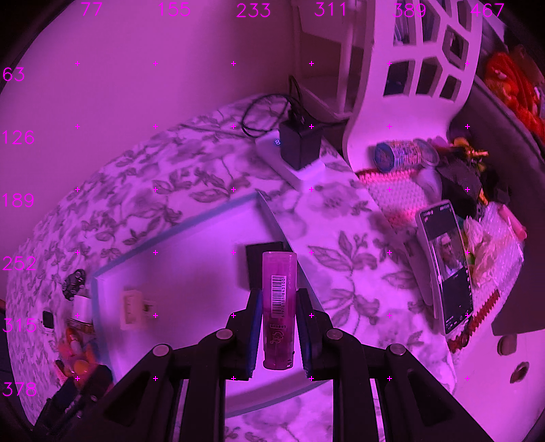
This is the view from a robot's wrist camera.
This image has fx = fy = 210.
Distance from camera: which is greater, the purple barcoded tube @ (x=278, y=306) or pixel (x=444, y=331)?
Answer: pixel (x=444, y=331)
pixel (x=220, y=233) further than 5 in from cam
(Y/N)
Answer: Y
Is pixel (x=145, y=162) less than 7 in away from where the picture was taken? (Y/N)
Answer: N
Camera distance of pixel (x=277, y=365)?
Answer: 4.5 in
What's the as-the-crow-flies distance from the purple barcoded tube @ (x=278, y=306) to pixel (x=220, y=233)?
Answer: 7.0 in
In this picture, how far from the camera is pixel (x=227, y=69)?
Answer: 14.4 in
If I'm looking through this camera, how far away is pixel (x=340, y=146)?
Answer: 14.3 in
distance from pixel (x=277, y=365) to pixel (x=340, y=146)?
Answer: 14.9 in
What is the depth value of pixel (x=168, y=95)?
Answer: 13.9 in
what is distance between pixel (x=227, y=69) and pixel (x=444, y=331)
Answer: 25.0 in
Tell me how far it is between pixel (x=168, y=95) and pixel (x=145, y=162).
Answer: 6.9 in
